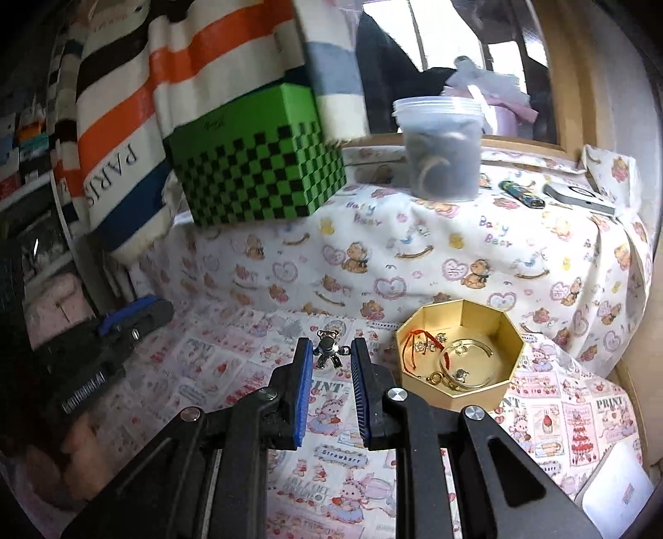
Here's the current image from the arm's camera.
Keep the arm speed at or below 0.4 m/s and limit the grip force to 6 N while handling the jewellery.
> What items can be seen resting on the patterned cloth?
There is a green checkered box, a clear tub with a lid, a gold tray of jewellery, a small silver charm and a few small gadgets.
> which is deeper the spot at pixel [516, 354] or the spot at pixel [499, 127]
The spot at pixel [499, 127].
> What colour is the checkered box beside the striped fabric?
The checkered box is green with a darker check pattern.
> Not the pixel distance, the real one: how far is the gold octagonal box at [458, 361] from the small silver bear charm at [328, 351]?
167 mm.
> I want to know how far the gold octagonal box at [458, 361] is from the camera.
222 mm.
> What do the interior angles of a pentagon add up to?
540 degrees
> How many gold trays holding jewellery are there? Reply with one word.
One
> Distance from camera to the small silver bear charm at [328, 351]: does it exceed 200 mm?
No.
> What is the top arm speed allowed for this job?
The top arm speed allowed is 0.4 m/s.
